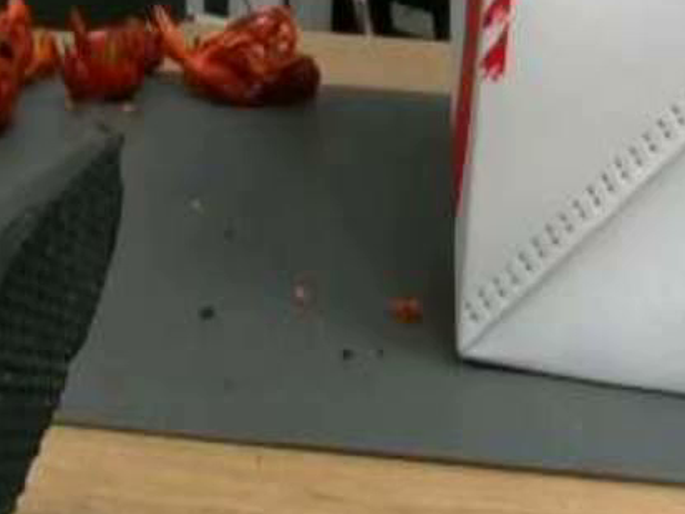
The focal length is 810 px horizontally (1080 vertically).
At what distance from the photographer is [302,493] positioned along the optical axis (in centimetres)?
20.7

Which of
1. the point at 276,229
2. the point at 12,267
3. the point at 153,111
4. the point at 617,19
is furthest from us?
the point at 153,111

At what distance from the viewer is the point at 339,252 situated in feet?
1.081

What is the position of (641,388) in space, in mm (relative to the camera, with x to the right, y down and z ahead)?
(92, 30, 247)

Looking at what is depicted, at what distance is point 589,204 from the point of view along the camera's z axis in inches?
9.23

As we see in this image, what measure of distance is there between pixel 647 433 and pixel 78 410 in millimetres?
160

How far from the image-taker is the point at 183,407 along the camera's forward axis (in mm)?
235

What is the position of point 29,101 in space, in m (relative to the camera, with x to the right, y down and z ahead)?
(-0.193, -0.073, 0.500)

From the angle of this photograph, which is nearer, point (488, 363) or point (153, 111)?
point (488, 363)

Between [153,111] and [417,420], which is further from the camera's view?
[153,111]

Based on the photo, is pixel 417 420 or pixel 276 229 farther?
pixel 276 229

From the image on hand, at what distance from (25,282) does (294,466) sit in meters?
0.129

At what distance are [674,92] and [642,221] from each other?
0.030 m

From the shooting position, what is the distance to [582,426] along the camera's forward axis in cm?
23.3

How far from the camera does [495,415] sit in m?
0.235

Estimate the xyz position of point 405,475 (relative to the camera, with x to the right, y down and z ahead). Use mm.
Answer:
(17, 42, 214)

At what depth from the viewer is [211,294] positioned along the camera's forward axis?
0.295 meters

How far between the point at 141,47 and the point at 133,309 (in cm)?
29.4

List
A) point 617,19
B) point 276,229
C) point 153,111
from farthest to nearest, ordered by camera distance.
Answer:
point 153,111
point 276,229
point 617,19

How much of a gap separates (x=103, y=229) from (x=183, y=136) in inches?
13.67

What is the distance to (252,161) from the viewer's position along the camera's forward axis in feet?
1.378

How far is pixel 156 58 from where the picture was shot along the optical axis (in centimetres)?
56.8

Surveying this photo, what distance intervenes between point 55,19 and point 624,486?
0.657m
